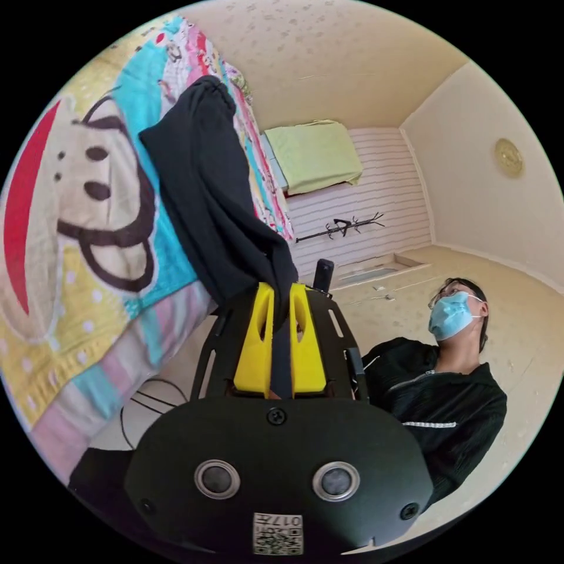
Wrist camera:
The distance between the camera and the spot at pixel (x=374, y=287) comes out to 61.6 inches.
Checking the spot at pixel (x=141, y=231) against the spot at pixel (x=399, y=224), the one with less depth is the spot at pixel (x=141, y=231).
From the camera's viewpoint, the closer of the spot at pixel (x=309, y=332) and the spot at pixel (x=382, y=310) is the spot at pixel (x=309, y=332).
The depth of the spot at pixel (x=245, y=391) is 2.4 inches.
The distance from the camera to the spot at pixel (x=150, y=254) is 4.5 inches.
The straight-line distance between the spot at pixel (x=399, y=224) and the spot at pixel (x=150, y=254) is 116.0 inches.
